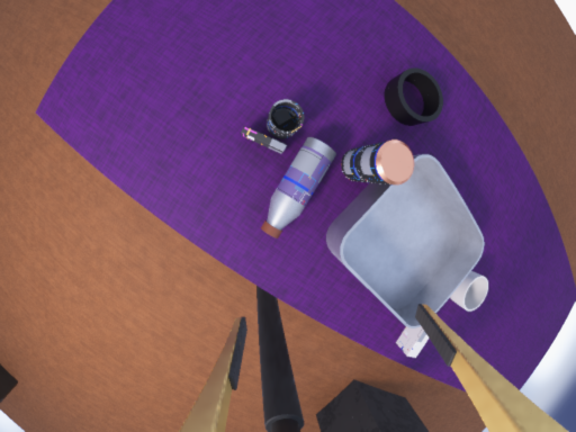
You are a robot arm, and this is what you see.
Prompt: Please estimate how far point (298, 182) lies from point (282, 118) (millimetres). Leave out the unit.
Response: 107

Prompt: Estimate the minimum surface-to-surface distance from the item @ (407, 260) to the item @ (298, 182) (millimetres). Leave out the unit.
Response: 58

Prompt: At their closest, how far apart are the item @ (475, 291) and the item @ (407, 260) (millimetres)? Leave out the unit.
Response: 50

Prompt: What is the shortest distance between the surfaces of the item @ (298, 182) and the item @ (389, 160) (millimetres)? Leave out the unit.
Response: 18

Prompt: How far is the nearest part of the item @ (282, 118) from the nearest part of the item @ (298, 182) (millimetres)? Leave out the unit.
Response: 19

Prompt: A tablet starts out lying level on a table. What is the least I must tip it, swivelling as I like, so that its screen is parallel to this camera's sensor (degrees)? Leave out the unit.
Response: 12

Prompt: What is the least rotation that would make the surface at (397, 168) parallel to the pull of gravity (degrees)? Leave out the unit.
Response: 90

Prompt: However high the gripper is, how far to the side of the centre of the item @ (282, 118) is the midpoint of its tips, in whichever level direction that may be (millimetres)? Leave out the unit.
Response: 136

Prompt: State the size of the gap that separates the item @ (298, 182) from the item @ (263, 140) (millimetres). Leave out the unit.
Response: 20

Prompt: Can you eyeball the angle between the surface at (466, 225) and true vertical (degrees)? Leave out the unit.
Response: 0

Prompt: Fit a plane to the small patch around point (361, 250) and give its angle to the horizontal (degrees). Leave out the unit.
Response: 0

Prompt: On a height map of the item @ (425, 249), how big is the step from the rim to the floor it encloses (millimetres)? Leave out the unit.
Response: 69

